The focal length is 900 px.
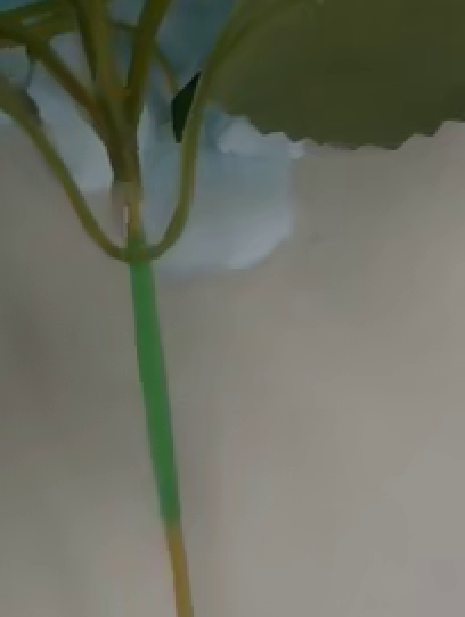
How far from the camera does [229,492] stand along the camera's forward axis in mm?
184

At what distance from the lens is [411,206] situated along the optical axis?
0.177 m

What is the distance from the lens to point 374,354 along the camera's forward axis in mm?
180

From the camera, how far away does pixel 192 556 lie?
0.610ft

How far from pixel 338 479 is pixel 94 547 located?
52mm

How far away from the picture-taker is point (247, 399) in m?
0.182

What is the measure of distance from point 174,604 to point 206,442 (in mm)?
34

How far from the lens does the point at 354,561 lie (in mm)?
183

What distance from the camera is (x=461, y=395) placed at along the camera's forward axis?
179 millimetres

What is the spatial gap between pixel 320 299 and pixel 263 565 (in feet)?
0.181

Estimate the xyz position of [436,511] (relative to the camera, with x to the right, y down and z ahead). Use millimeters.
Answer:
(39, 39, 181)

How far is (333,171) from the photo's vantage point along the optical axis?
7.00 inches

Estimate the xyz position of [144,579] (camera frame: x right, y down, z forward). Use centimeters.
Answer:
(-1.8, 5.6, 18.7)

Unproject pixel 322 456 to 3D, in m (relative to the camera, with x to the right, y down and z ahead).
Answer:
(0.017, 0.029, 0.182)

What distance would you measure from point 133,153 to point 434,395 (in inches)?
2.94

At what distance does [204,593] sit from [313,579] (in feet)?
0.073

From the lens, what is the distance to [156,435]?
7.27 inches

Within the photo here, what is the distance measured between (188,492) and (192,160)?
2.66 inches
